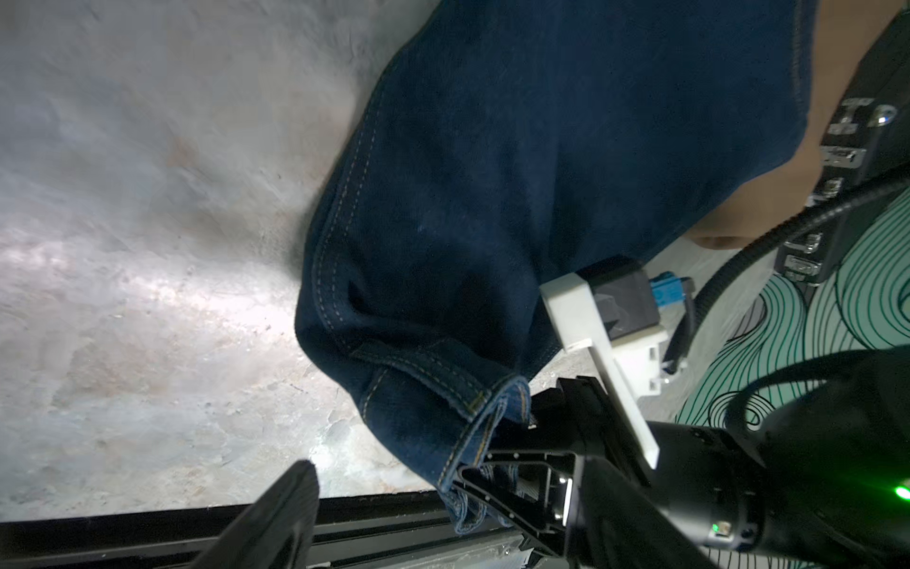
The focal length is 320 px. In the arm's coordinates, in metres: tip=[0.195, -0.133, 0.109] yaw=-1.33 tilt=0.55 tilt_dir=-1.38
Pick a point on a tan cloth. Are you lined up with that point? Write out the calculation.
Tan cloth: pixel (731, 228)
Where the gripper would land: (384, 354)
Offset right in the picture ~ 0.355 m
Offset up in the picture ~ -0.013 m, ignoring height (the point only appears above the landing spot because of the viewpoint)
Picture right, in the arm's axes = (cos(yaw), sin(yaw)) = (cos(-1.33), sin(-1.33)) = (0.238, -0.971)
Picture up, in the arm's axes = (-sin(yaw), cos(yaw)) = (0.971, 0.238)
Move = offset right * picture right + offset up * picture up = 0.355 * (0.238, -0.971) + (-0.013) * (0.971, 0.238) = (0.072, -0.348) m
Target = tip + move = (0.195, -0.133) + (0.072, -0.348) = (0.267, -0.481) m
Length of the move = sqrt(0.072**2 + (-0.348)**2) = 0.355 m
Lined up (within 0.02 m)? 0.355 >= 0.02, so no
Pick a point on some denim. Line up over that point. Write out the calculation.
Denim: pixel (557, 131)
Where the gripper would land: (384, 354)
Offset right in the picture ~ 0.125 m
Offset up in the picture ~ 0.074 m
Picture right, in the arm's axes = (cos(yaw), sin(yaw)) = (cos(-1.33), sin(-1.33)) = (0.238, -0.971)
Picture up, in the arm's axes = (-sin(yaw), cos(yaw)) = (0.971, 0.238)
Move = offset right * picture right + offset up * picture up = 0.125 * (0.238, -0.971) + 0.074 * (0.971, 0.238) = (0.102, -0.104) m
Target = tip + move = (0.195, -0.133) + (0.102, -0.104) = (0.297, -0.237) m
Length of the move = sqrt(0.102**2 + (-0.104)**2) = 0.146 m
Lined up to begin with (within 0.02 m)? 0.146 >= 0.02, so no
